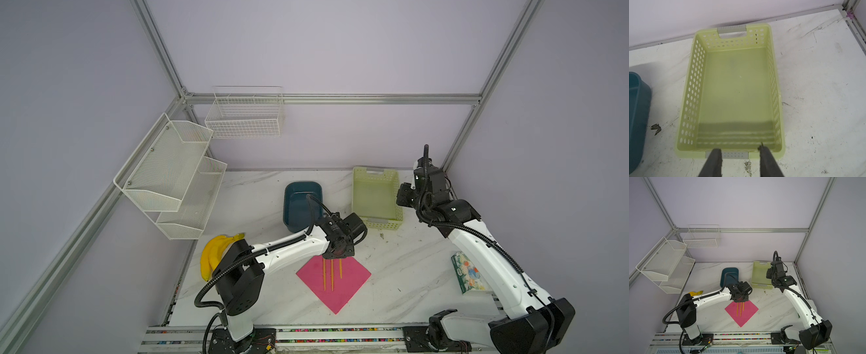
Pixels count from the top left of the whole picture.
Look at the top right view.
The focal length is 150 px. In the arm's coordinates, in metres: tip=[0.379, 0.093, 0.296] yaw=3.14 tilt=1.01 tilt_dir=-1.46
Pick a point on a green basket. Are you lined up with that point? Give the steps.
Green basket: pixel (693, 90)
Where the gripper would land if lowered vertically: (759, 162)
Error right in the picture: about -0.149 m
Error up in the picture: about 0.146 m
Picture right, in the arm's axes = (cos(yaw), sin(yaw)) = (cos(3.14), sin(3.14)) = (-1.000, 0.002)
Picture up, in the arm's axes = (-sin(yaw), cos(yaw)) = (-0.002, -1.000)
Move = error right * picture right + error up * picture up = -0.149 * (-1.000, 0.002) + 0.146 * (-0.002, -1.000) = (0.149, -0.146) m
Target = tip + move = (0.379, 0.093) + (0.149, -0.146) = (0.528, -0.053) m
Distance to move = sqrt(0.149^2 + (-0.146)^2) = 0.209 m
Lined up (within 0.02 m)? 0.209 >= 0.02, so no
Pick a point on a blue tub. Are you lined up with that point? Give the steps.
Blue tub: pixel (637, 78)
Where the gripper would land if lowered vertically: (759, 162)
Error right in the picture: about -0.315 m
Error up in the picture: about 0.188 m
Picture right, in the arm's axes = (cos(yaw), sin(yaw)) = (cos(3.14), sin(3.14)) = (-1.000, 0.002)
Picture up, in the arm's axes = (-sin(yaw), cos(yaw)) = (-0.002, -1.000)
Move = error right * picture right + error up * picture up = -0.315 * (-1.000, 0.002) + 0.188 * (-0.002, -1.000) = (0.315, -0.189) m
Target = tip + move = (0.379, 0.093) + (0.315, -0.189) = (0.694, -0.096) m
Distance to move = sqrt(0.315^2 + (-0.189)^2) = 0.367 m
Lined up (within 0.02 m)? 0.367 >= 0.02, so no
